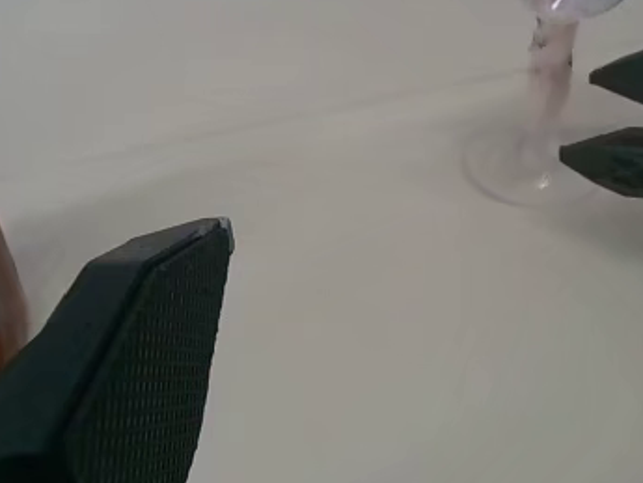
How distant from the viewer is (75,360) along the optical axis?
0.223 feet

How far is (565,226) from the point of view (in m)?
0.306

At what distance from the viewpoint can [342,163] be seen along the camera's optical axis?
350 mm

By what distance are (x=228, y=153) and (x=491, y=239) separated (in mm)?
134

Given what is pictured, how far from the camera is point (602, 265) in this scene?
28.5 cm

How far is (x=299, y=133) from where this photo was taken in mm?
371

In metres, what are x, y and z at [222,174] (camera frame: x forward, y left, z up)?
(0.345, 0.044, 0.031)

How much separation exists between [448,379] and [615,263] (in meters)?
0.091

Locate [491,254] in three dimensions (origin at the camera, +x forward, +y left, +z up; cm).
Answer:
(29.5, -6.9, -0.6)

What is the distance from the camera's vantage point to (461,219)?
31.4 centimetres

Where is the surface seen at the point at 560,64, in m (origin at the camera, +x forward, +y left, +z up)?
(0.297, -0.101, 0.075)

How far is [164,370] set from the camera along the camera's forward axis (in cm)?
8.0

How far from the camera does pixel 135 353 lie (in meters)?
0.073

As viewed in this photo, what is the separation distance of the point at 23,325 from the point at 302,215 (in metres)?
0.113

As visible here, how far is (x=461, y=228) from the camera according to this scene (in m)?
0.309

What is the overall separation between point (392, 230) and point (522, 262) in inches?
2.21

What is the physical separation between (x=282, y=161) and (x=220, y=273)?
0.839 ft

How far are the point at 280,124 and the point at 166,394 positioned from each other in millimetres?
307
